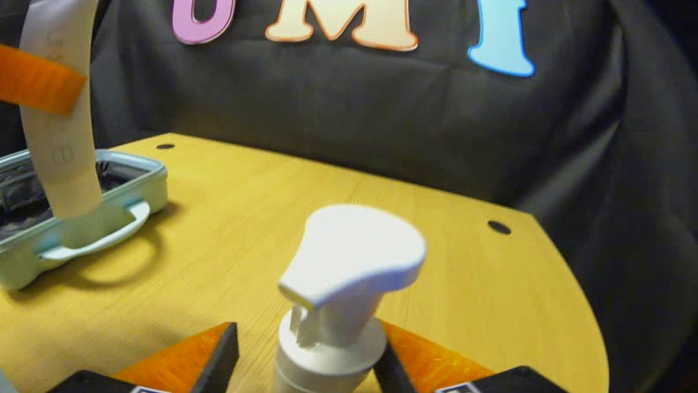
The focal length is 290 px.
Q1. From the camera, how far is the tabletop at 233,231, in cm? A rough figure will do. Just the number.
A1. 39

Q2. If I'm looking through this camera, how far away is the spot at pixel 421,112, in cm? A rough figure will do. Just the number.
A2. 64

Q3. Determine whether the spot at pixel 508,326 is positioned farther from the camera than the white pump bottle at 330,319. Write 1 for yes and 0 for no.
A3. 1

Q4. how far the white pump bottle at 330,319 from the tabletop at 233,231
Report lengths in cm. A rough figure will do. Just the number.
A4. 34

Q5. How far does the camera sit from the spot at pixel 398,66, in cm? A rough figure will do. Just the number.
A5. 61

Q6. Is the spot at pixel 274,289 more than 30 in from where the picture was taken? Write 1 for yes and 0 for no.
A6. 0

